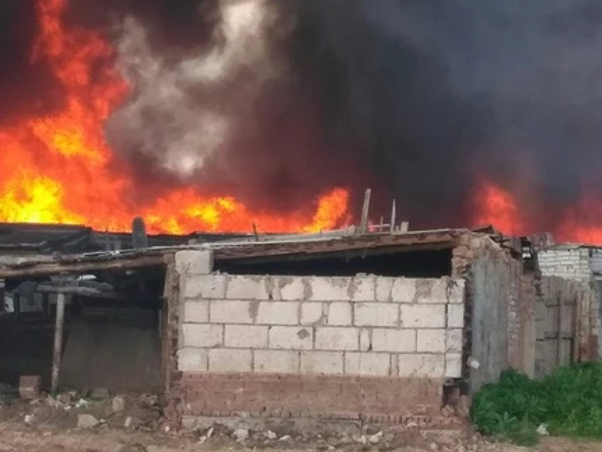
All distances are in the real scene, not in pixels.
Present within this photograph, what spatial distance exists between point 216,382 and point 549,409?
4.08 meters

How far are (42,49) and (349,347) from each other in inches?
1034

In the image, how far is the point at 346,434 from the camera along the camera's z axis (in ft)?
56.0

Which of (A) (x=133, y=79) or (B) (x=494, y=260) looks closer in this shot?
(B) (x=494, y=260)

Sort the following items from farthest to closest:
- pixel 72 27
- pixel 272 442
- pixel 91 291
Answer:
pixel 72 27 > pixel 91 291 > pixel 272 442

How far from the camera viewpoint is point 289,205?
42.5 meters

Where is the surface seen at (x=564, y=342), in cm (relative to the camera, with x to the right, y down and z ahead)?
(369, 163, 2185)

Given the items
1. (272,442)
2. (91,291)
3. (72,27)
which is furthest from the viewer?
(72,27)

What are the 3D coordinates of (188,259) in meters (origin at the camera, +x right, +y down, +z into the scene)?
(-1.28, 0.38, 17.42)

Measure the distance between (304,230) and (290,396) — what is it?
24502 millimetres

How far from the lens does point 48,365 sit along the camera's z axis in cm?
2142

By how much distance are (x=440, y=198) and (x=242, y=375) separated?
2472cm

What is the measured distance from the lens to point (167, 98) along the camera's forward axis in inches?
1669

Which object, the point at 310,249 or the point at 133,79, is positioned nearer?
the point at 310,249

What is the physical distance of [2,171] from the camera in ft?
135

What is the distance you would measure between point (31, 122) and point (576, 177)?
1478 centimetres

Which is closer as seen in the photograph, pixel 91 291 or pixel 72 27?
pixel 91 291

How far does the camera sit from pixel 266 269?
1919 cm

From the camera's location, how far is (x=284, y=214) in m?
42.4

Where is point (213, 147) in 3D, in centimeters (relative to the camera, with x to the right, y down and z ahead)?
(-243, -218, 4287)

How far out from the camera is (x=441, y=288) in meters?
17.0

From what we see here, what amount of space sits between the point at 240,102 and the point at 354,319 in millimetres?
26080

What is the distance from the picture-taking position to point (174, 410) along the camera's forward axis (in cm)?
1745
